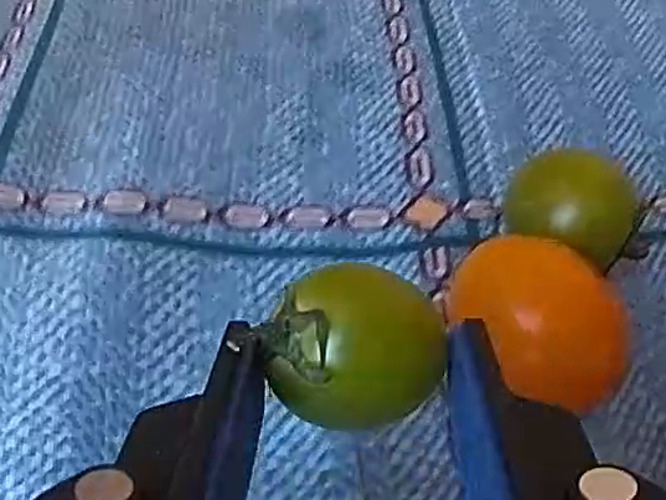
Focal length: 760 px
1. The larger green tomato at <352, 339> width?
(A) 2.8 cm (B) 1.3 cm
A
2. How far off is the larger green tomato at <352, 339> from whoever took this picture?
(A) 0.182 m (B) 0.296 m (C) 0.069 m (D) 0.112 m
D
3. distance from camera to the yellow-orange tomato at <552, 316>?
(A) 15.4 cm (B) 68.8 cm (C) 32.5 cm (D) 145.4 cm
A
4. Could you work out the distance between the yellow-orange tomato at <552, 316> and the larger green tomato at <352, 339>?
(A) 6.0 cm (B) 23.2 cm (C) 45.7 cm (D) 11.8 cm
A
